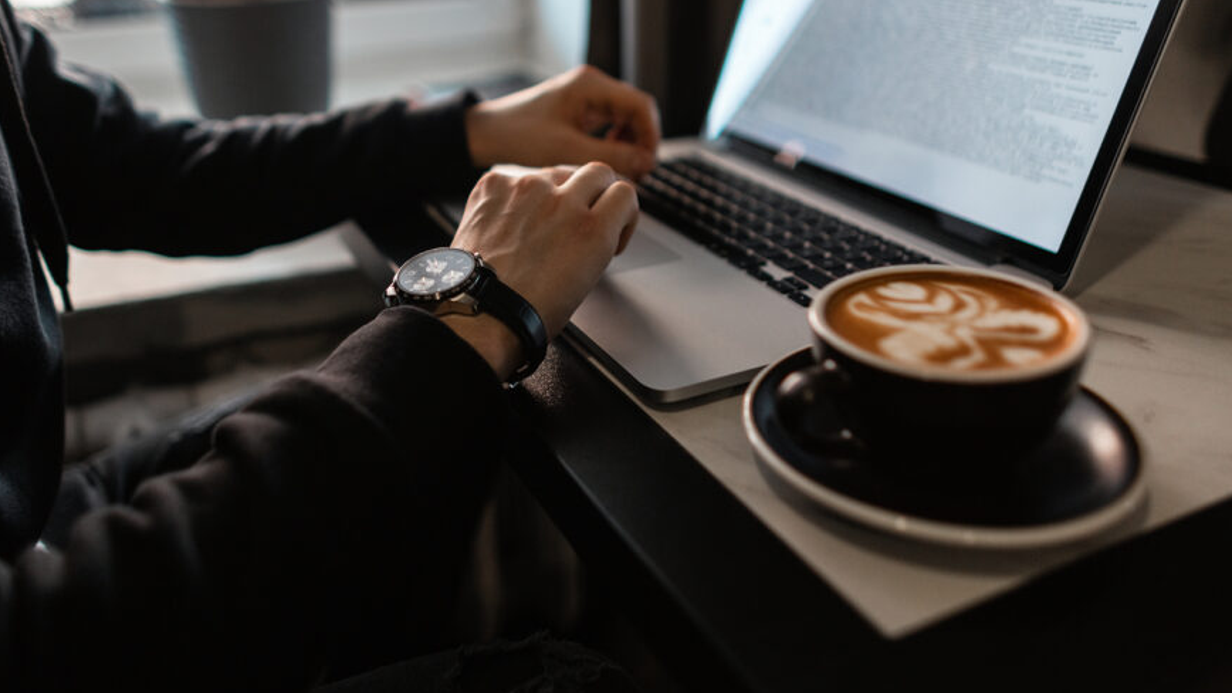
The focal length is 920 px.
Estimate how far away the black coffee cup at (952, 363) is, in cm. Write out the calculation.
Endpoints: (808, 324), (1085, 365)
Actual size ≈ 12.4 cm
Apparent size = sqrt((1085 - 808)^2 + (365 - 324)^2) = 280 px
Distance = focal length * actual size / apparent size = 920 * 12.4 / 280 = 40.7 cm
